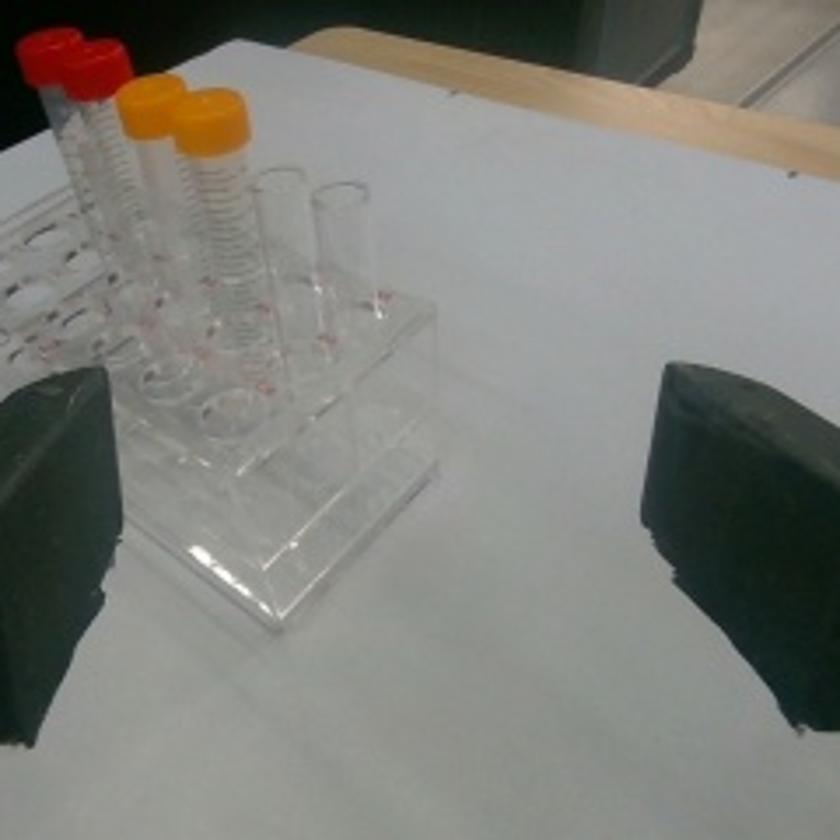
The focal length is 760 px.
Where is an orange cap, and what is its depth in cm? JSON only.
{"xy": [208, 117], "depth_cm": 19.7}
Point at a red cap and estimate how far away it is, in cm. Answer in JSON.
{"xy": [96, 64], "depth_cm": 21.9}
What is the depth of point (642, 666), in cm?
20.7
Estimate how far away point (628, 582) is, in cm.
22.5
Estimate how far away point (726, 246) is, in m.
0.334
